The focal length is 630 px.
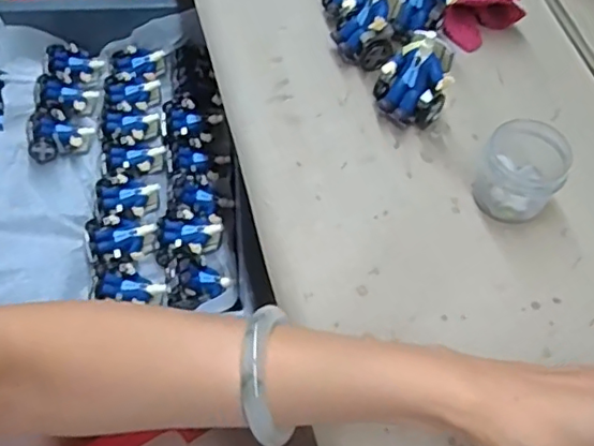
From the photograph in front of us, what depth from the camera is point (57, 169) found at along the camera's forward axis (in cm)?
67.0

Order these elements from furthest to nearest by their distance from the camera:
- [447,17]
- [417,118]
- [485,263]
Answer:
[447,17]
[417,118]
[485,263]

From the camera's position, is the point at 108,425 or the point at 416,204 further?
the point at 416,204

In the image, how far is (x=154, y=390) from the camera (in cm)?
28.9

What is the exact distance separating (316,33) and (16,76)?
0.39 meters

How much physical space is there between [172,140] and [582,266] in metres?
0.43

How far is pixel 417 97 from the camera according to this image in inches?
17.65

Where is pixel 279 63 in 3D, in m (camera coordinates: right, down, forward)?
(-0.014, -0.126, 0.497)

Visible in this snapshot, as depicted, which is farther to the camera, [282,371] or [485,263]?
[485,263]

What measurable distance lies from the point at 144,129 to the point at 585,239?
456 millimetres

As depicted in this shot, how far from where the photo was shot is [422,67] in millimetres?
439

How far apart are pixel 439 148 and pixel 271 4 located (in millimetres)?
203

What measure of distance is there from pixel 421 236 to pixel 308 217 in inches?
2.98

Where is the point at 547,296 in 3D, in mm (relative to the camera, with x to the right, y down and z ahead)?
(156, 46, 392)

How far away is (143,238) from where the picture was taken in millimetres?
602

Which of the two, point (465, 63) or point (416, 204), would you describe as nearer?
point (416, 204)

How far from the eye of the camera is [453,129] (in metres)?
0.47

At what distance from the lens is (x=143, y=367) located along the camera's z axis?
0.28m

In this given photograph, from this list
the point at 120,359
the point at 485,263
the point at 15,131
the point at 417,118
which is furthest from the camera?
the point at 15,131

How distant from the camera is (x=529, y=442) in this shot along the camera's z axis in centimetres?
27.3

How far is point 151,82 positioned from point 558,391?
22.39 inches

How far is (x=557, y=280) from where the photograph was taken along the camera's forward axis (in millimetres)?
397

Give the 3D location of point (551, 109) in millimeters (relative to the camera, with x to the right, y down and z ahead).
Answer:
(194, -86, 481)
